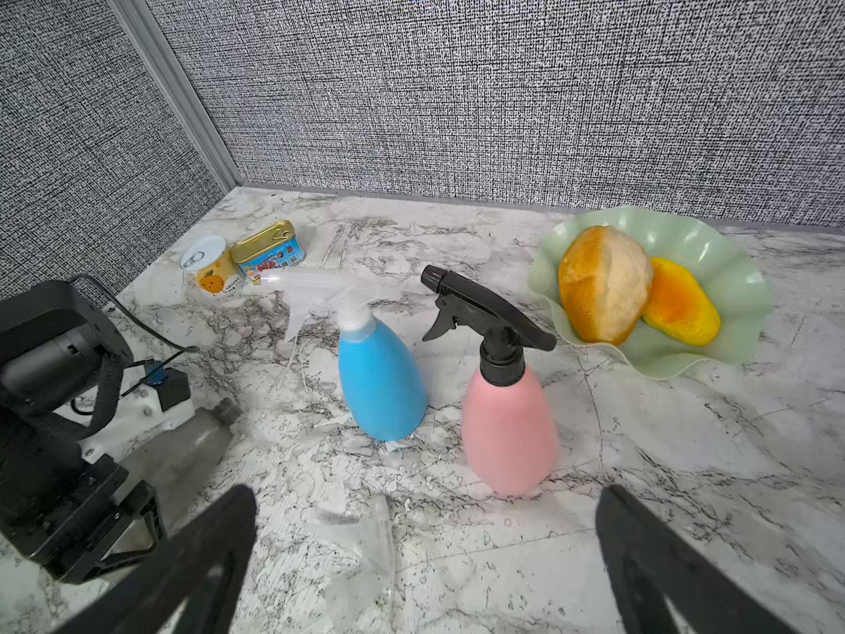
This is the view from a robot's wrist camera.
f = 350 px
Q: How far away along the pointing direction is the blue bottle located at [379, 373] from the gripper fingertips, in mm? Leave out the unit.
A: 196
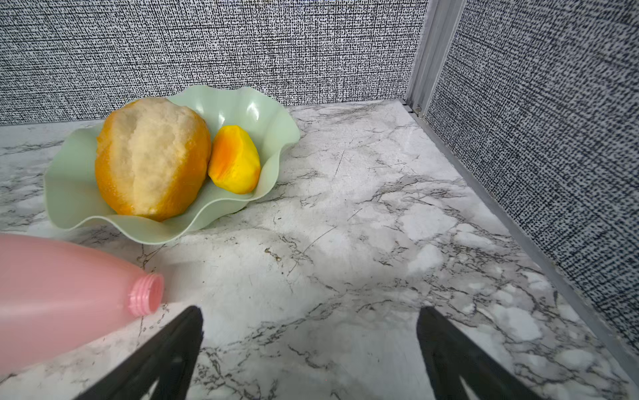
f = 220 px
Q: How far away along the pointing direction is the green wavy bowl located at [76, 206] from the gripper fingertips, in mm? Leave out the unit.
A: 89
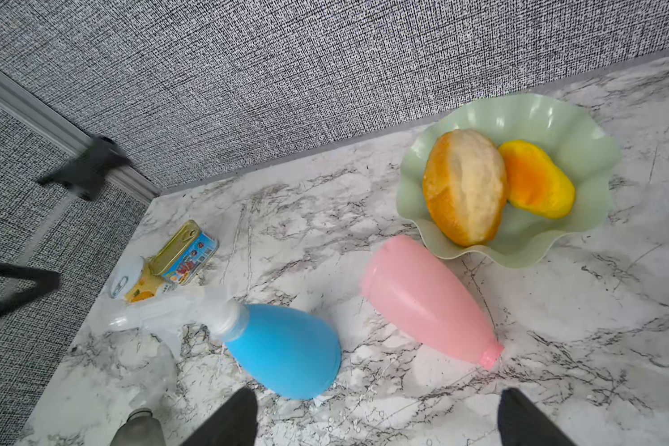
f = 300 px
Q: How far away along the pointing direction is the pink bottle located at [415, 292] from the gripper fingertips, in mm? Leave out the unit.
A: 171
